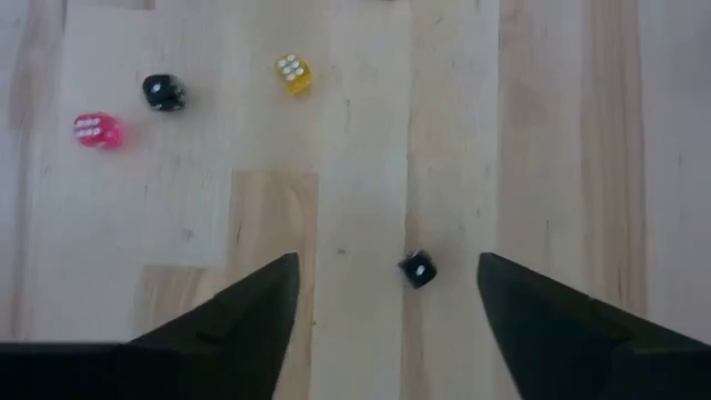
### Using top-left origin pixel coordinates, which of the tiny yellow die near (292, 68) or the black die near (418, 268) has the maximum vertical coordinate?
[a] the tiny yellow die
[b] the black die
[b]

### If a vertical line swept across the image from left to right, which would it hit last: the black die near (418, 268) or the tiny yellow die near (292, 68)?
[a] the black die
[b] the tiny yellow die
[a]

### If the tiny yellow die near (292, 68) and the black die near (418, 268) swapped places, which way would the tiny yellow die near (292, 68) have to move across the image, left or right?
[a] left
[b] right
[b]

